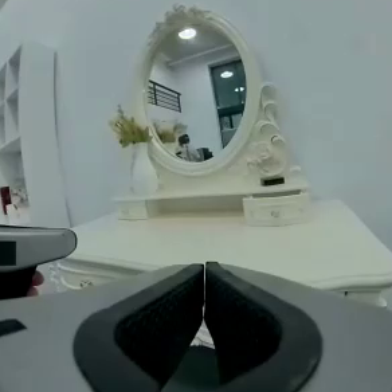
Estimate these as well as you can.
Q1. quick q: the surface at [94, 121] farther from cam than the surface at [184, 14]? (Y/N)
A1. Y

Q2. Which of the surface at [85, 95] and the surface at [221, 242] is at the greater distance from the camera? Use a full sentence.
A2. For the surface at [85, 95] versus the surface at [221, 242], the deeper object is the surface at [85, 95].

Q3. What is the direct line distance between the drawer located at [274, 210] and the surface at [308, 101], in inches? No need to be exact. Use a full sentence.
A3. Measured in 3D, the distance from the drawer located at [274, 210] to the surface at [308, 101] is 16 in.

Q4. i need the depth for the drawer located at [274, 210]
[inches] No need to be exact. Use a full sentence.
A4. Seen from the camera, the drawer located at [274, 210] lies at a depth of 20 in.

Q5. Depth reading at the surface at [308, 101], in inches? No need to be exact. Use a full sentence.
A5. Relative to the camera, the surface at [308, 101] sits at a depth of 23 in.

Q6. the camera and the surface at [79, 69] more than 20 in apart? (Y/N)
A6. Y

